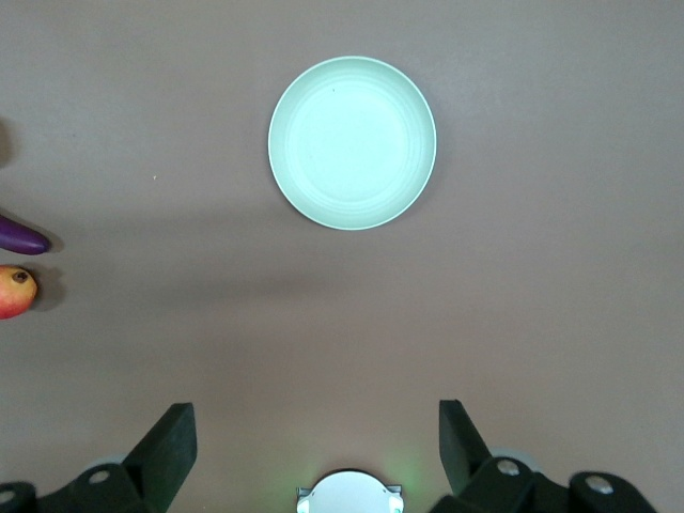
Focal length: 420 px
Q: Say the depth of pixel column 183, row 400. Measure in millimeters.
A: approx. 686 mm
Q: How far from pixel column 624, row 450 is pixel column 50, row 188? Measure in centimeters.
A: approx. 100.5 cm
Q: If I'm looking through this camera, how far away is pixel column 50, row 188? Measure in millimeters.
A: approx. 595 mm
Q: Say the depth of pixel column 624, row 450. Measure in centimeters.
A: approx. 69.7 cm
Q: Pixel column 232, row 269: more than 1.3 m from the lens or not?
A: no
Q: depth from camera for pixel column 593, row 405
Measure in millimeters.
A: approx. 674 mm
